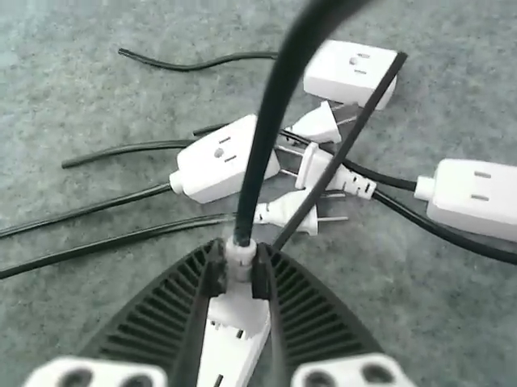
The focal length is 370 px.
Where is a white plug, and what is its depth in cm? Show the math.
Position in the image: (471, 193)
Edge pixels: (463, 230), (474, 160)
Apparent span = sqrt((474 - 463)**2 + (230 - 160)**2) = 71 px
Physical span ~ 3.1 cm
Distance from the camera = focal length * physical span / apparent span = 370 * 3.1 / 71 = 16.2 cm
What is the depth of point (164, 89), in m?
0.240
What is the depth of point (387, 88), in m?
0.179
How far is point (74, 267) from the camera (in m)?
0.197
